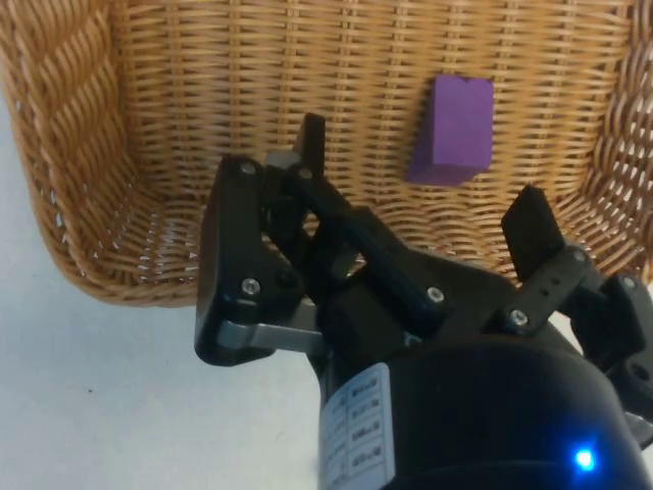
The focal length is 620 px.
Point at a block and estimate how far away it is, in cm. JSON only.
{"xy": [454, 129], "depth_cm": 28.9}
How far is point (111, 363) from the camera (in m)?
0.41
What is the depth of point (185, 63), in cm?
28.5
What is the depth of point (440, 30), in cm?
28.4
